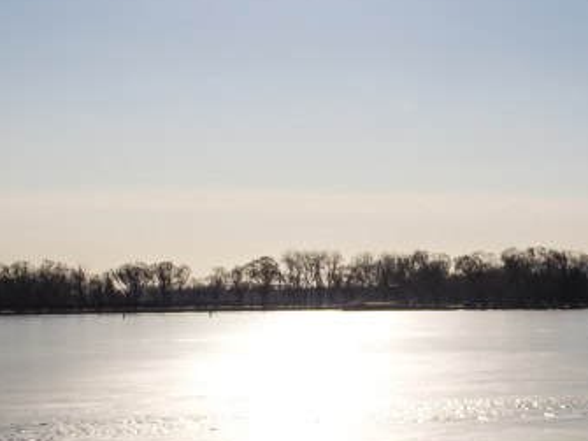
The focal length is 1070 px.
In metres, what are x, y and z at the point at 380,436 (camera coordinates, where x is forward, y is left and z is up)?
(28.22, -2.27, -5.75)

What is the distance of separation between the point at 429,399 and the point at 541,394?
418 centimetres

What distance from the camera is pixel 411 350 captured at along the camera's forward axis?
3048 inches

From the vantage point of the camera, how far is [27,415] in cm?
3441

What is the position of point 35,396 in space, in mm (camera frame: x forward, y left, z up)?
(41848, 9647, -6692)

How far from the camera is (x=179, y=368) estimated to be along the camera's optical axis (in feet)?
197

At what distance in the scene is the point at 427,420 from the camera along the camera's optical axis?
103 feet

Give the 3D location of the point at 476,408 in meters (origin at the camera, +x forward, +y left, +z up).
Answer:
(34.14, -5.90, -6.10)

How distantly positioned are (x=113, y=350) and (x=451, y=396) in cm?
4696

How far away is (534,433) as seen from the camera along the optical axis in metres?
27.5

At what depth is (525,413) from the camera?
32083 millimetres

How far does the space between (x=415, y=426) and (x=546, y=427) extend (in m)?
3.86

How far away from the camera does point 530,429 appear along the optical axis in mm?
28245

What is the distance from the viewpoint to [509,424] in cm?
2964

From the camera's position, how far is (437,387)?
42778mm
